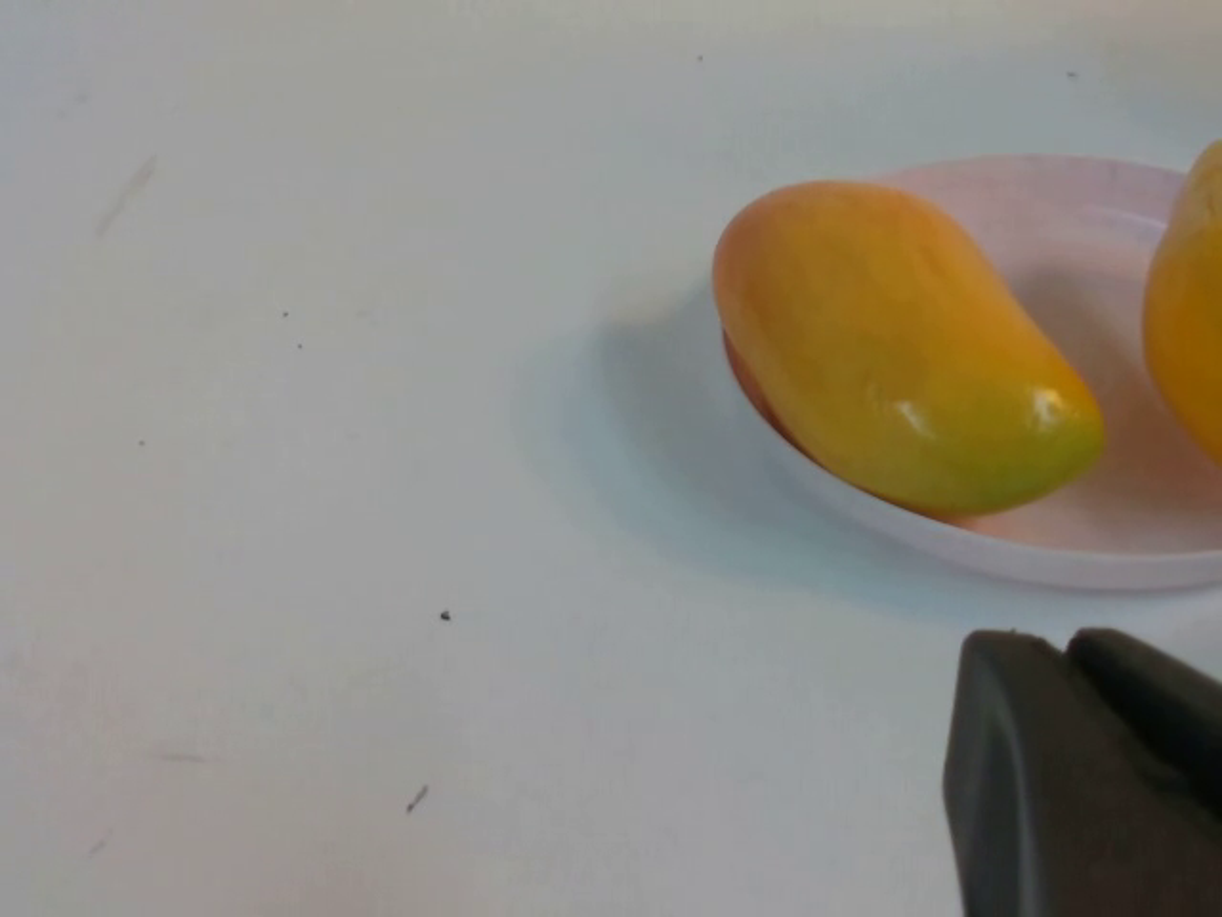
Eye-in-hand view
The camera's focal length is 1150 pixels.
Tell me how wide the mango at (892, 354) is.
2.5 inches
